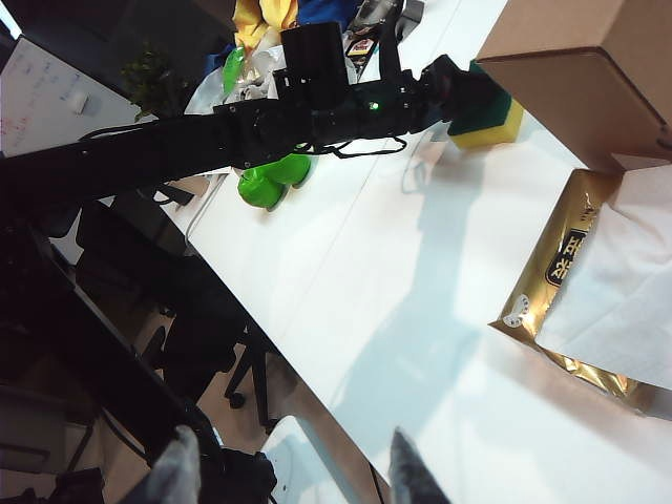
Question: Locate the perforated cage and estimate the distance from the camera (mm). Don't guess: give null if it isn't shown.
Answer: null

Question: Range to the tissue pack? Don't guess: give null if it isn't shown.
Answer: Roughly 310 millimetres.

